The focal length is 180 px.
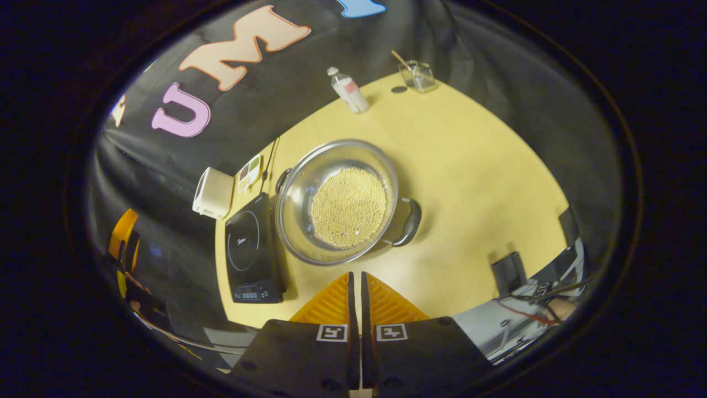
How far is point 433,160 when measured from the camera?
32.5 centimetres

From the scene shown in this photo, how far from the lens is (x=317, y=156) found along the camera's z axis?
1.235 ft

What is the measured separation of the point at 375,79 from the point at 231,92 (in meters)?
0.525

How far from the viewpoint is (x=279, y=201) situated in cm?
37.2

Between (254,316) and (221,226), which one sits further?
(221,226)

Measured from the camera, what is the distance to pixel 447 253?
0.257 metres

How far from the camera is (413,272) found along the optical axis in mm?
271

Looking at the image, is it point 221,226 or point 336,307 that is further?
point 221,226

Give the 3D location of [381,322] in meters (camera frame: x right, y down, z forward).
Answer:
(0.015, 0.073, 0.074)

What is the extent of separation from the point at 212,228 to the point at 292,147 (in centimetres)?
71.7

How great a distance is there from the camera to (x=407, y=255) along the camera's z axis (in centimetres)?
28.8

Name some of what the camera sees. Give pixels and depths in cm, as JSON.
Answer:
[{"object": "silvery pot", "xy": [337, 202], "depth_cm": 39.6}, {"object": "yellow wooden bench", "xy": [469, 165], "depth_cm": 28.4}, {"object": "black cooktop", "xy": [251, 249], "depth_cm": 41.4}, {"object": "white toaster", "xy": [212, 193], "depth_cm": 58.7}]

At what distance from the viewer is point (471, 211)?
25.9cm

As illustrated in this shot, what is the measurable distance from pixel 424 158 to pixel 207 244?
1069 mm

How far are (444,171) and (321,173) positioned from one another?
27.3 cm

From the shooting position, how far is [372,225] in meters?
0.339

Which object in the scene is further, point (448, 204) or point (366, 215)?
point (366, 215)

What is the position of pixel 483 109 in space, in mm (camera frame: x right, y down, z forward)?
(336, -275, 298)
